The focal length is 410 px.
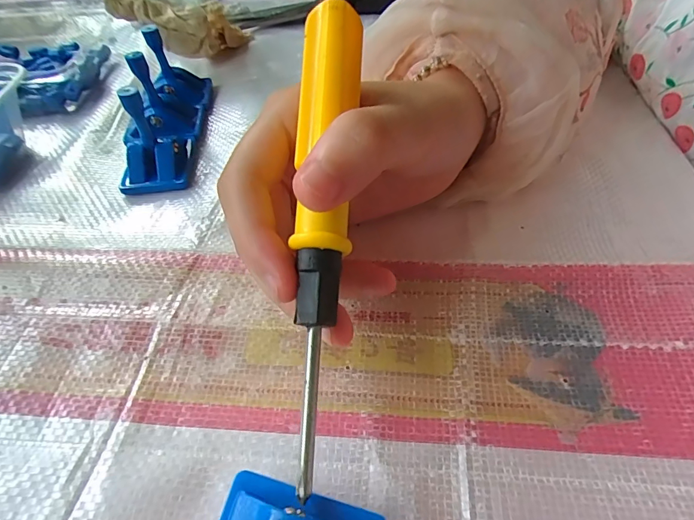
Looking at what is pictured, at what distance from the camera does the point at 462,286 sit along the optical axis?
168mm

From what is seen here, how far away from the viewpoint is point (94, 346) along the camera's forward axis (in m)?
0.15

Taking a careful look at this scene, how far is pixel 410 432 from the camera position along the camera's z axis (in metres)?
0.13

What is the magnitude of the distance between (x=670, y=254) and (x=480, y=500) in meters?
0.13

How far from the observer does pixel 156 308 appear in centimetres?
16.4

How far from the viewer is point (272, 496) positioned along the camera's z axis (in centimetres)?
11.1

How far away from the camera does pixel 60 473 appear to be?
0.411 feet

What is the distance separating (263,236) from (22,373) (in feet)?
0.36

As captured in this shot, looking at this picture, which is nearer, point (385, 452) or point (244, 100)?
point (385, 452)

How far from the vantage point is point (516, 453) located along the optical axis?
126 mm

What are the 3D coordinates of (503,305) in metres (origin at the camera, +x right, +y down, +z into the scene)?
(0.061, 0.018, 0.161)

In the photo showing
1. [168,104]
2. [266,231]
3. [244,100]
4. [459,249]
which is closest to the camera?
[266,231]

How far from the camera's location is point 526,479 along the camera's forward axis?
0.12 metres

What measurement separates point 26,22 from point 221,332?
0.37 m

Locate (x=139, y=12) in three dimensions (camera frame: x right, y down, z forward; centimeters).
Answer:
(-13.8, -16.4, 27.8)

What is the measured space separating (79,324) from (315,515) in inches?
4.63

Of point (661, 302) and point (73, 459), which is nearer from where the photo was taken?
point (73, 459)

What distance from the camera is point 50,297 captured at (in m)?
0.17

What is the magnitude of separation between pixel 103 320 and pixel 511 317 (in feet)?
0.52

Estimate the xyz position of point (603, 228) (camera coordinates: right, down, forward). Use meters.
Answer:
(0.114, -0.014, 0.186)

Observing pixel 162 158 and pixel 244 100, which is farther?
pixel 244 100

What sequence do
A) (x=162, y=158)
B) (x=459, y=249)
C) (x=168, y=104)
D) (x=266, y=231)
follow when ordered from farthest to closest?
1. (x=168, y=104)
2. (x=162, y=158)
3. (x=459, y=249)
4. (x=266, y=231)

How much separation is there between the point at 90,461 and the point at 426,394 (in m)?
0.11
